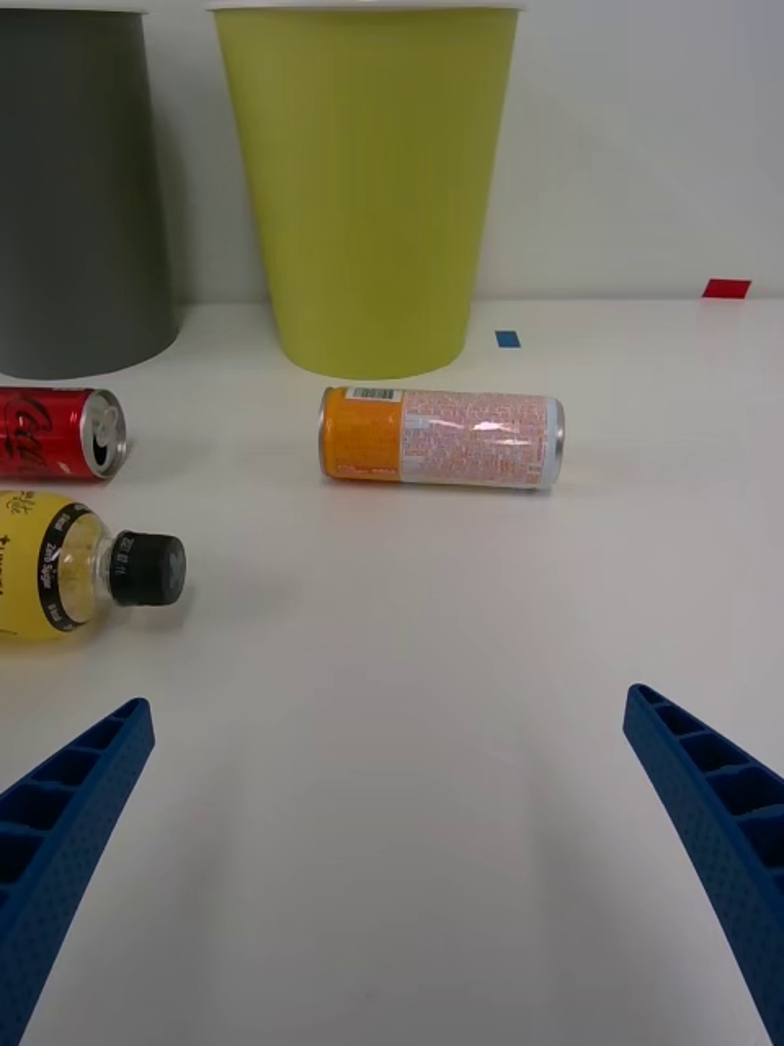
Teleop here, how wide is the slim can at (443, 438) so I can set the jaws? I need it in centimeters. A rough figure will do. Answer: 5
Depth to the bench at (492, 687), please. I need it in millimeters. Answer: 264
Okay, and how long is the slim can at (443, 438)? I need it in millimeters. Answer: 131
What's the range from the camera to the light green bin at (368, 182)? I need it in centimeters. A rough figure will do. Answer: 40
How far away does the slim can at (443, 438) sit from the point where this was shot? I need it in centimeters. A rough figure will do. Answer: 35
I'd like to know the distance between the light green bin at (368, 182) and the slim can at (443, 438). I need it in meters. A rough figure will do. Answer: 0.18
